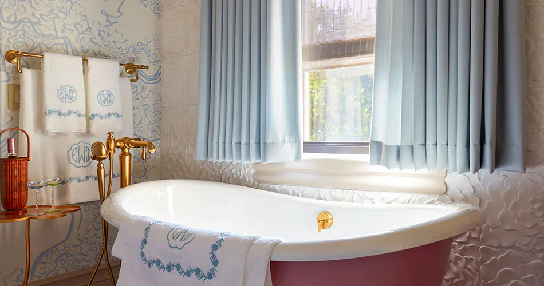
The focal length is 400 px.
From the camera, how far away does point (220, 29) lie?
7.41 feet

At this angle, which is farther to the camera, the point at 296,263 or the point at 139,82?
the point at 139,82

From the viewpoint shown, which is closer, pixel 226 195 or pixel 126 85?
pixel 226 195

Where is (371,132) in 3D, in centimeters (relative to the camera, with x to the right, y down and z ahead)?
(43, -4, 174)

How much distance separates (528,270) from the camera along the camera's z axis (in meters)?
1.48

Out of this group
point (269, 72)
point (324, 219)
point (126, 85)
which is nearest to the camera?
point (324, 219)

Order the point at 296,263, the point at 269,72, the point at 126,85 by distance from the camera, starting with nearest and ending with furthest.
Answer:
the point at 296,263 < the point at 269,72 < the point at 126,85

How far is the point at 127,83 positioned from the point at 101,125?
1.18 feet

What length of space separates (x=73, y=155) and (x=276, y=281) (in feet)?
5.27

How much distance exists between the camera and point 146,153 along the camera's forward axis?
263 centimetres

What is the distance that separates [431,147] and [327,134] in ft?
2.12

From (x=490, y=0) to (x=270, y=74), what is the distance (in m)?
1.00

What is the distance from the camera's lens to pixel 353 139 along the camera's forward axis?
2.04 meters

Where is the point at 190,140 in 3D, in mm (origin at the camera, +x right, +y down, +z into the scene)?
(-522, -13, 2582)

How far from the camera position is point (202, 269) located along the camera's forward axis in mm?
1102

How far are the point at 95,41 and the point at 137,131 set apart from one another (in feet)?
1.94

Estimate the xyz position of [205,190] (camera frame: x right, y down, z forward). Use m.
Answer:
(-0.35, 0.25, 2.12)

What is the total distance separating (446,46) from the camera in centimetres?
154

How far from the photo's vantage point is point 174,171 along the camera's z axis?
267 cm

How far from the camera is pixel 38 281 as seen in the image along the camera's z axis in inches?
83.5

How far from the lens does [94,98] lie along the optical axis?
86.8 inches

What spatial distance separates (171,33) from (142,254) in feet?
5.86

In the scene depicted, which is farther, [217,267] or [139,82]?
[139,82]
